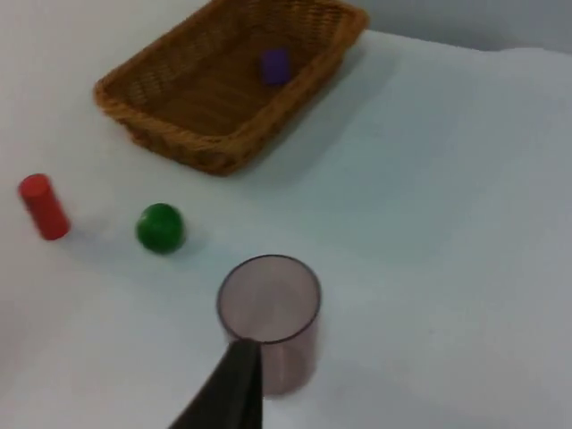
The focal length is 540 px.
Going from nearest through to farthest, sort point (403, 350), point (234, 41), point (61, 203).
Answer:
1. point (403, 350)
2. point (61, 203)
3. point (234, 41)

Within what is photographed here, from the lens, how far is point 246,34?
74.6 centimetres

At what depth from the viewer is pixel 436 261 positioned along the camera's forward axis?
48.9 cm

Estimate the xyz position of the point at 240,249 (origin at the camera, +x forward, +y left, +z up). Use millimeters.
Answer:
(511, 41, -19)

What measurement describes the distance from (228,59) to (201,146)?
0.240 m

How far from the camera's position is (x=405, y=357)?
1.410 feet

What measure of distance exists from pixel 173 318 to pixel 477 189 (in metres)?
0.319

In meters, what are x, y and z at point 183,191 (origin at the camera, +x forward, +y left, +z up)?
(0.566, 0.105, 0.040)

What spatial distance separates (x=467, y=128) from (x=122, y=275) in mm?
397

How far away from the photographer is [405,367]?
0.424 meters

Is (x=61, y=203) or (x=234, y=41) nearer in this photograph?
(x=61, y=203)

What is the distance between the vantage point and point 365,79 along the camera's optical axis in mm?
678

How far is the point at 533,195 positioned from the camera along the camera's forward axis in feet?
1.755

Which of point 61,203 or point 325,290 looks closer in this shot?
point 325,290

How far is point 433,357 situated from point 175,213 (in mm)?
256

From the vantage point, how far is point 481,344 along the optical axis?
43.4cm

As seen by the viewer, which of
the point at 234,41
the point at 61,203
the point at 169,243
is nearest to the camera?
the point at 169,243

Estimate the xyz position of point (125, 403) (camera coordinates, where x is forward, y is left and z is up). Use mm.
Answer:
(418, 121, -132)

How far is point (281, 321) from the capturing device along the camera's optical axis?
1.413ft

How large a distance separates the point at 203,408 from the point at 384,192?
479 mm

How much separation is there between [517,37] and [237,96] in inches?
14.78

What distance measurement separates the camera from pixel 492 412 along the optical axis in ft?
1.307

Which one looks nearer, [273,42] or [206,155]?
[206,155]
